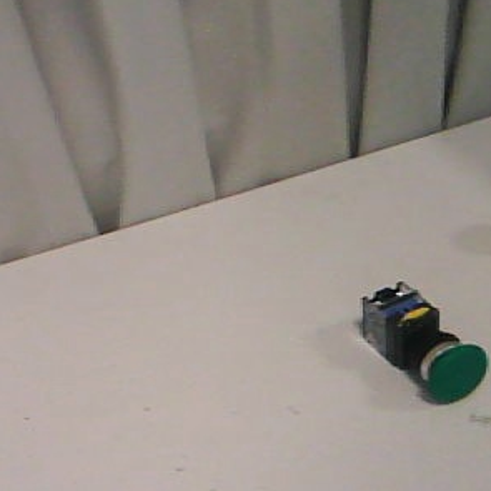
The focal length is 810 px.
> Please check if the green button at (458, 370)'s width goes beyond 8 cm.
No.
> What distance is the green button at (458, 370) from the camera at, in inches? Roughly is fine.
18 in.
